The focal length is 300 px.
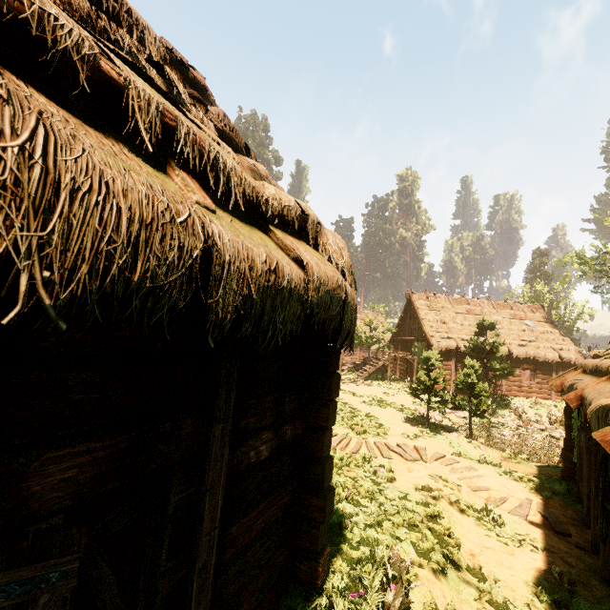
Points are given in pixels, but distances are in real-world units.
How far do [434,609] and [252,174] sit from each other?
6.36m

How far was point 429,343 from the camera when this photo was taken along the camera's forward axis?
22.8 meters

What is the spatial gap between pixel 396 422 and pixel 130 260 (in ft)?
51.8

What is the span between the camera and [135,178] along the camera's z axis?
1.14 metres

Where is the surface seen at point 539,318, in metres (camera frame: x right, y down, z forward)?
(20.58, 1.21, 26.72)

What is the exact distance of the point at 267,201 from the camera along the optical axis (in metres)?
2.50

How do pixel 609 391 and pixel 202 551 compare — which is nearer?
pixel 202 551

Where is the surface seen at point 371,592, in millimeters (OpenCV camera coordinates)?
(846, 3669, 3895)

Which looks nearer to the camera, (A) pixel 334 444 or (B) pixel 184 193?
(B) pixel 184 193

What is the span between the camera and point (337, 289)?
2910 millimetres

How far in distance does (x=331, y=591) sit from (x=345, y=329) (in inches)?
119

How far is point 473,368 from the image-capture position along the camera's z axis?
1461 centimetres

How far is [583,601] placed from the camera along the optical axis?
17.2 feet

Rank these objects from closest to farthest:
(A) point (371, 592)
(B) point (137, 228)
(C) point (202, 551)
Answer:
(B) point (137, 228) < (C) point (202, 551) < (A) point (371, 592)

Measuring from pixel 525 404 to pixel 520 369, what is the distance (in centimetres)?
288

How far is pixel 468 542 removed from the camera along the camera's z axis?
21.2ft

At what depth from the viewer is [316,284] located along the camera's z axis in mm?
2438

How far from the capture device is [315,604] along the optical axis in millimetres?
3543

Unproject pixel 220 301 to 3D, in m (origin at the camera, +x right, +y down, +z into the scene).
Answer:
(-0.41, -0.02, 1.49)

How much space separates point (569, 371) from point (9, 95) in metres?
14.9

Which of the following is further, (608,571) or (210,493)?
(608,571)

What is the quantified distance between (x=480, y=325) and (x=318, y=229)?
71.3 ft

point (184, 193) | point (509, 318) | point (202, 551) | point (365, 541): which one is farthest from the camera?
point (509, 318)
